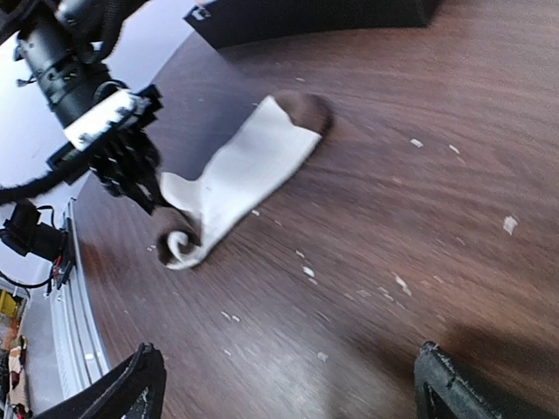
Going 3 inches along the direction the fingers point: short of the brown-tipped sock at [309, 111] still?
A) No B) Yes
B)
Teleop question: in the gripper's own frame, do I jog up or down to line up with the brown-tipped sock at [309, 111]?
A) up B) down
A)
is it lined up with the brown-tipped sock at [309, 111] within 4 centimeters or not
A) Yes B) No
B)
